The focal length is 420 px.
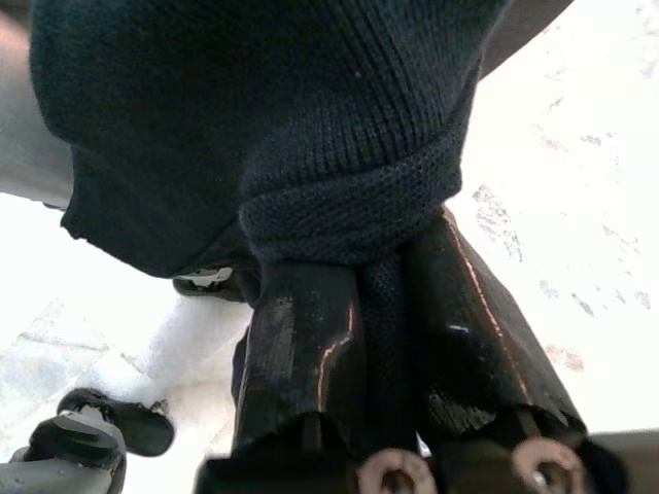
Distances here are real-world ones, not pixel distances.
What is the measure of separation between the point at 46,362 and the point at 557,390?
2.569 ft

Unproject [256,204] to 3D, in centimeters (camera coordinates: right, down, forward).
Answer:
(-1.2, -0.6, 6.8)

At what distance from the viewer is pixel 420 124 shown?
0.200ft

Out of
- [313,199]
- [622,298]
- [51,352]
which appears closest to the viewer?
[313,199]

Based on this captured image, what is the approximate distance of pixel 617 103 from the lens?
952mm

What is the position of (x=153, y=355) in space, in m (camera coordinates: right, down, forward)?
(-0.285, 0.183, 0.676)

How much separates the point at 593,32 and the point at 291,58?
4.041 ft

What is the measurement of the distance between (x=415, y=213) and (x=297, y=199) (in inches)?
0.75

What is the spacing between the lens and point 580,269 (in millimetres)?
848

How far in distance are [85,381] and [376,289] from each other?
74.6cm

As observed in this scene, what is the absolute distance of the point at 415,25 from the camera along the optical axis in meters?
0.06

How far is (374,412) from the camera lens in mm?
66

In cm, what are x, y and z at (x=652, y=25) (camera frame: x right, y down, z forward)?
(79.2, -53.5, 101.1)

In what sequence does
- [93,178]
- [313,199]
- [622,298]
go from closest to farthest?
[313,199], [93,178], [622,298]

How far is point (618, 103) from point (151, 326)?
1.10 m

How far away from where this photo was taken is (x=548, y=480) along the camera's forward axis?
6.4 cm

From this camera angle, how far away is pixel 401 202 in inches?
2.53

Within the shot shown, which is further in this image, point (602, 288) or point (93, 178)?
point (602, 288)

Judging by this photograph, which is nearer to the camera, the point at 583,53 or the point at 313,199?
the point at 313,199

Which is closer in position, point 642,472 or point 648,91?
point 642,472

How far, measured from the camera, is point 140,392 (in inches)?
26.05

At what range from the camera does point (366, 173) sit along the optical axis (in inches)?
2.43

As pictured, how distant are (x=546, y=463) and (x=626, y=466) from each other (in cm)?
1.3
